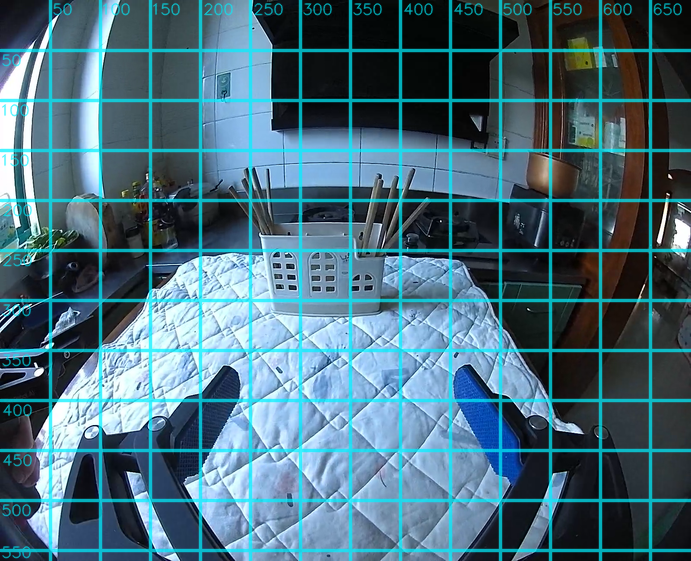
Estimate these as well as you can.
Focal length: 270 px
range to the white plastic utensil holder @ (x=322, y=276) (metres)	0.413
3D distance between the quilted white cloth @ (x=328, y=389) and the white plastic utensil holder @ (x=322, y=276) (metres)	0.175
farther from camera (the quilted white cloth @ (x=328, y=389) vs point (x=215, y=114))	point (x=215, y=114)
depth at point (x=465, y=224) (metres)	0.854
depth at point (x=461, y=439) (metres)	0.245
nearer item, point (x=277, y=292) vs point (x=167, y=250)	point (x=277, y=292)
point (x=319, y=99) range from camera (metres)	0.839
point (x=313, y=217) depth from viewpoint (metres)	0.898
